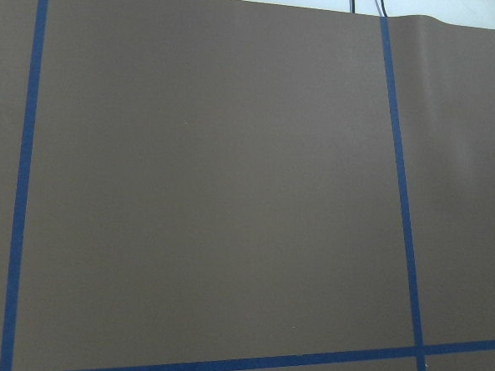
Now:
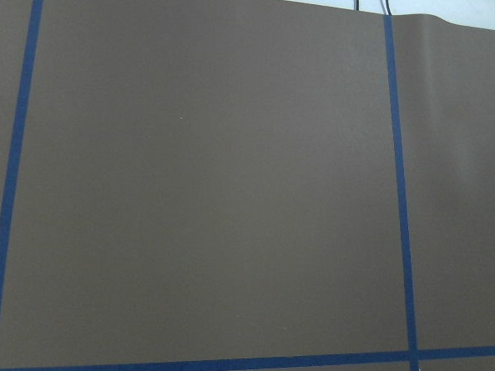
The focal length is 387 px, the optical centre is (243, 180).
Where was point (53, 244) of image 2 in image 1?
[65, 250]
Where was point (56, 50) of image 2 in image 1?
[62, 60]
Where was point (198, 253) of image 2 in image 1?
[206, 255]
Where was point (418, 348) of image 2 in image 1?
[424, 343]
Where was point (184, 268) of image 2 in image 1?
[193, 270]
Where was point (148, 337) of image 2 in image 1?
[160, 339]
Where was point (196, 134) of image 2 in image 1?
[201, 139]
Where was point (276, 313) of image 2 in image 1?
[285, 311]
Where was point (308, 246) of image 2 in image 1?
[314, 245]
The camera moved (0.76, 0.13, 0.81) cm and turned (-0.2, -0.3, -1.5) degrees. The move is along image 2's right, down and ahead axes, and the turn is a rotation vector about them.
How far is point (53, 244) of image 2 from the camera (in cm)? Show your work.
Match in image 1: (65, 250)
Lens distortion: small
With the camera's turn undone = (65, 250) rotated by (0.2, 0.3, 1.5) degrees = (66, 244)
Shift in x = 66 − 53 = 13 px
Pixels from centre = 66 − 243 = -177 px
Depth = (focal length × move right − pixels from centre × move ahead) ÷ shift = (387 × 0.76 − (-177) × 0.81) ÷ 13 = (294.12 − (-143.37)) ÷ 13 = 437.49 ÷ 13 = 33.7 cm
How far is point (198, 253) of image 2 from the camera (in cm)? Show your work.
Match in image 1: (206, 255)
Lens distortion: small
With the camera's turn undone = (206, 255) rotated by (0.2, 0.3, 1.5) degrees = (206, 253)
Shift in x = 206 − 198 = 8 px, too small to triangulate
Depth ≈ 36.7 cm
